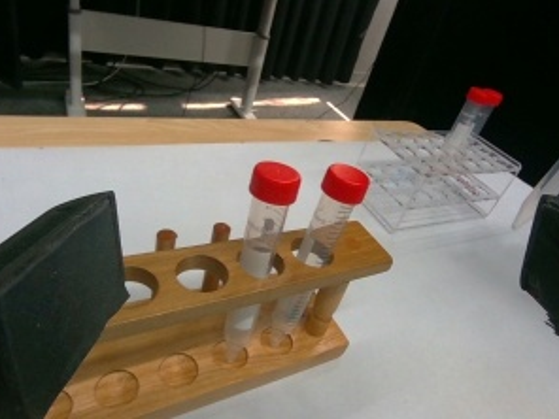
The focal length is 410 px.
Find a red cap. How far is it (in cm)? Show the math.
Position in the image: (276, 178)
Edge pixels: (251, 177), (297, 189)
Apparent span = sqrt((297 - 251)**2 + (189 - 177)**2) = 48 px
Physical span ~ 1.9 cm
Depth = focal length * physical span / apparent span = 410 * 1.9 / 48 = 16.2 cm
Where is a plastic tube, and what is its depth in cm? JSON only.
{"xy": [346, 182], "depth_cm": 18.4}
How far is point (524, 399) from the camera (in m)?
0.275
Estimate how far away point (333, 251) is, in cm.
21.4
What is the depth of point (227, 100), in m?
2.099
